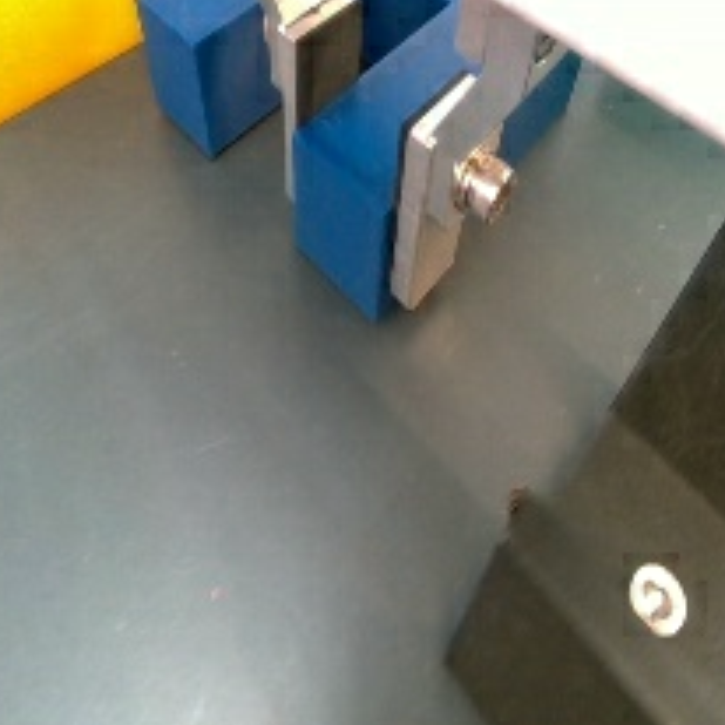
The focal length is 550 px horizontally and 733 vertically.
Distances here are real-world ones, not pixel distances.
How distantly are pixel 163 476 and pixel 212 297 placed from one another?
41mm

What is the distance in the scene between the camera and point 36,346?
0.138 metres

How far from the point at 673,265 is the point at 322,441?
4.24 inches

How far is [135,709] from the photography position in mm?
104

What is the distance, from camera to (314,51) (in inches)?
5.39

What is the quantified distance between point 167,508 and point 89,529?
0.66 inches

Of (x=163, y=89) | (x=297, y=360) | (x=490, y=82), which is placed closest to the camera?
(x=490, y=82)

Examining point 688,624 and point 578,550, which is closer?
point 578,550

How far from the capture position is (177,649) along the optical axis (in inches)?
4.28

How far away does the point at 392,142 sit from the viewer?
0.462 feet

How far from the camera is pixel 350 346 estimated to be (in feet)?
0.467

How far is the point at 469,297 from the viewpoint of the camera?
151mm

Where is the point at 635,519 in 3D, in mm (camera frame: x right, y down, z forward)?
(56, 24, 118)

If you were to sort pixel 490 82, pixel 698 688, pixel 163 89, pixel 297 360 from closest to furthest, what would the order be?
pixel 698 688, pixel 490 82, pixel 297 360, pixel 163 89

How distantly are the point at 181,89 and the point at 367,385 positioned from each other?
4.00 inches

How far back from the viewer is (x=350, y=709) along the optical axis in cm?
10.6

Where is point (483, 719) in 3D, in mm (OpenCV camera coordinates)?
(23, 50, 106)

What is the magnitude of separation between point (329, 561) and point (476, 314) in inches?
2.50

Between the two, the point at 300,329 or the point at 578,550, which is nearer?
the point at 578,550

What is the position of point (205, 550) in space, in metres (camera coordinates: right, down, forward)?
(-0.034, 0.030, 0.117)

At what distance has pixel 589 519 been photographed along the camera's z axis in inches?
4.62

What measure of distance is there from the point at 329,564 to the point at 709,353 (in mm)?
86

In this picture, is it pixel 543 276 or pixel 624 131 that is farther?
pixel 624 131
